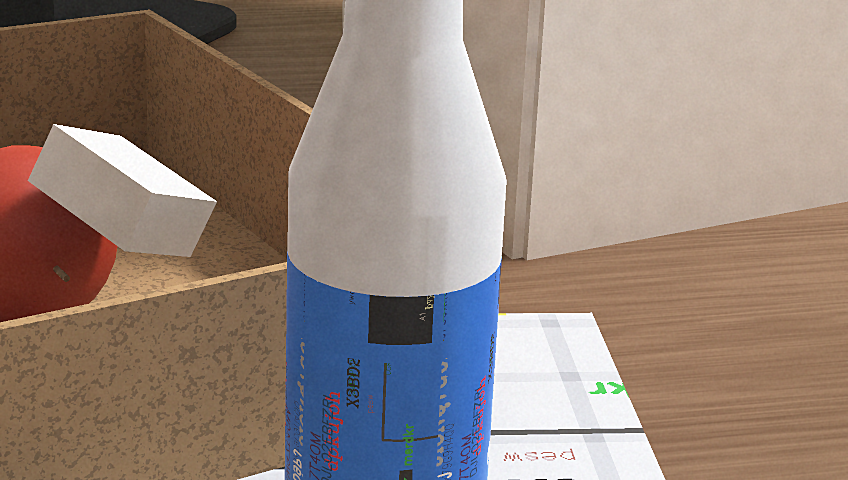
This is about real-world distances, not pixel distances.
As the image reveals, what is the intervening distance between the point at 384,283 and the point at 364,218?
0.062ft

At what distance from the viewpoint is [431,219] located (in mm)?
450

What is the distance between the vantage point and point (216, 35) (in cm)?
105.3

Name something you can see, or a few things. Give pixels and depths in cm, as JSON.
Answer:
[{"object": "block", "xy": [121, 192], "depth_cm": 60.9}]

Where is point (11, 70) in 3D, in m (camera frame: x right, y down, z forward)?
(-0.193, -0.079, 0.809)

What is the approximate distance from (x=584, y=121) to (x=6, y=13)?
408 millimetres

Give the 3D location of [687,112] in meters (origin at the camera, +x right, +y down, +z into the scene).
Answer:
(0.119, -0.058, 0.782)

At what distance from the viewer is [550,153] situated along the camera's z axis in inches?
29.68

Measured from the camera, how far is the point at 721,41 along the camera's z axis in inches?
30.56

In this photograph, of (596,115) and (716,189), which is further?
(716,189)

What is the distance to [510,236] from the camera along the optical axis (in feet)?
2.520

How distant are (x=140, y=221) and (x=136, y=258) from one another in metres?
0.144

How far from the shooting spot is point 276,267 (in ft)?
1.865

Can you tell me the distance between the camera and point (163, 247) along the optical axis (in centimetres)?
62.3

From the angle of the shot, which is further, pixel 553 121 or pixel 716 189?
pixel 716 189

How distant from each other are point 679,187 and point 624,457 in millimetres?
215

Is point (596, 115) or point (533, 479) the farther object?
point (596, 115)

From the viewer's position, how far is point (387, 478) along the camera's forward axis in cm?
47.9
